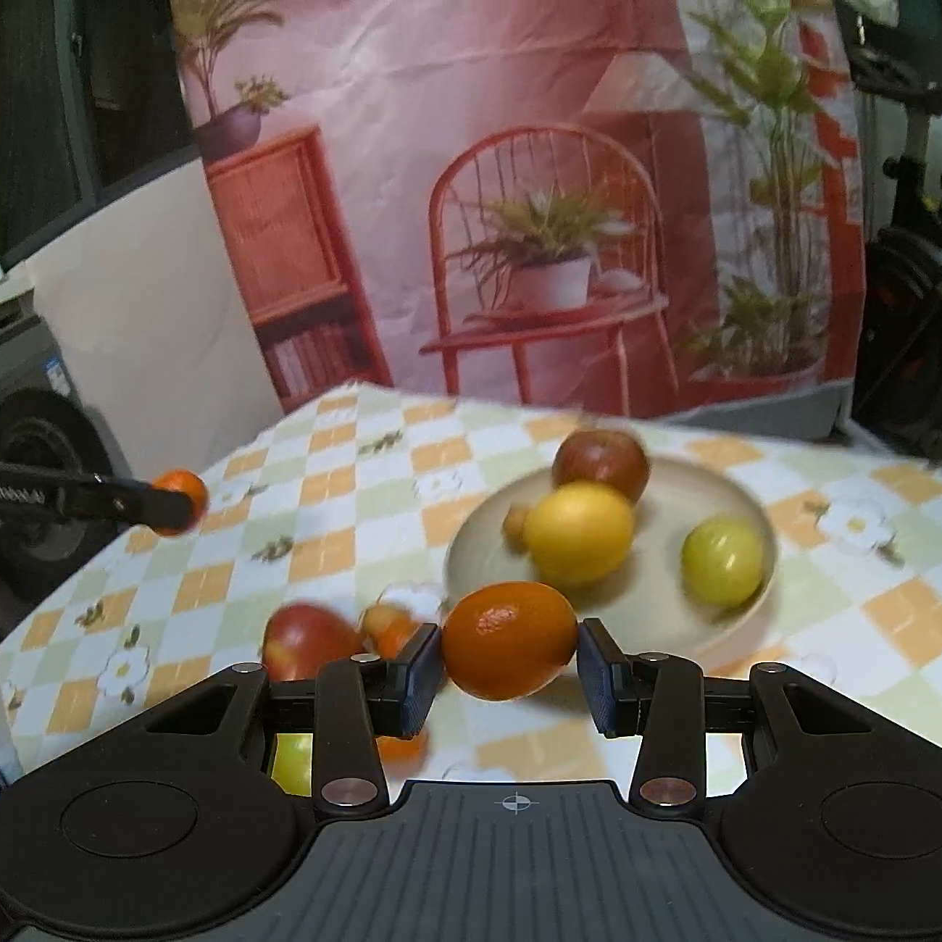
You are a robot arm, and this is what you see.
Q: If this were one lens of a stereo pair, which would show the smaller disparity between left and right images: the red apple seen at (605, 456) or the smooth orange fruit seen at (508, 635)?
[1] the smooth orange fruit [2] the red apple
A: [2] the red apple
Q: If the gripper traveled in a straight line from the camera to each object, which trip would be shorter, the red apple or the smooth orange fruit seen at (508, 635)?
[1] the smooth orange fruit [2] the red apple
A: [1] the smooth orange fruit
